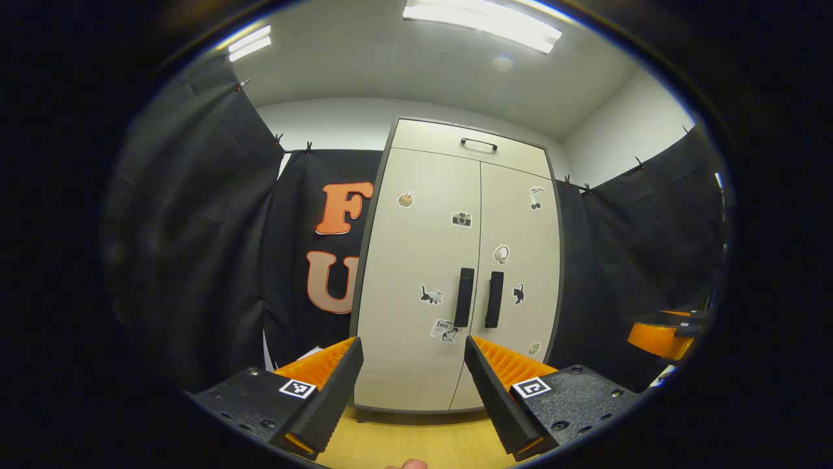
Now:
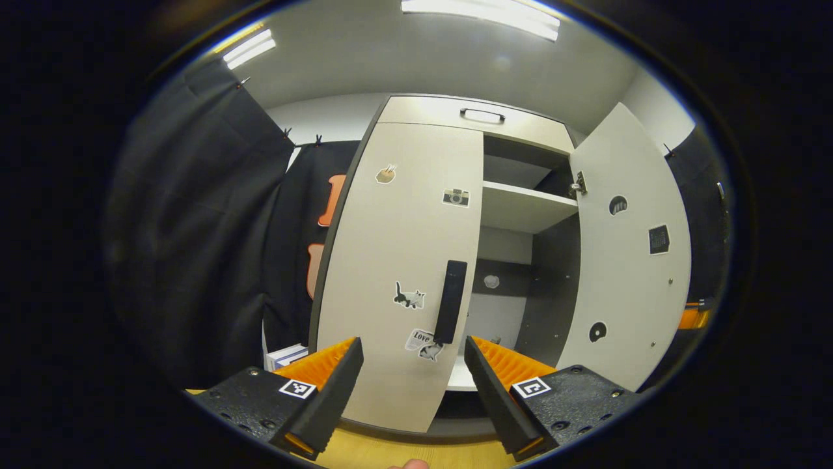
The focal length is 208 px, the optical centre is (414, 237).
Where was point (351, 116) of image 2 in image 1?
[342, 121]
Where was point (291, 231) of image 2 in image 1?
[285, 238]
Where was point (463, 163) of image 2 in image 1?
[465, 190]
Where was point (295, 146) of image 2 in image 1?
[285, 152]
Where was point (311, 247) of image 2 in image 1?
[310, 254]
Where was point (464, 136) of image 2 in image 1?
[466, 165]
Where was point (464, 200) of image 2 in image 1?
[468, 222]
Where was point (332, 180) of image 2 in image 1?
[326, 189]
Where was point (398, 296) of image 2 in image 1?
[423, 296]
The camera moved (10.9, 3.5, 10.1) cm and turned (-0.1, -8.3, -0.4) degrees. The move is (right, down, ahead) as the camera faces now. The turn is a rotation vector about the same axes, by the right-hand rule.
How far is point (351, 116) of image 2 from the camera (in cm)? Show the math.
Same point in image 1: (342, 121)
Lens distortion: too large to triangulate
Estimated depth ≈ 174.6 cm
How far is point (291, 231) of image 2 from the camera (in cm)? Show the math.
Same point in image 1: (285, 238)
Lens distortion: too large to triangulate
Estimated depth ≈ 93.5 cm
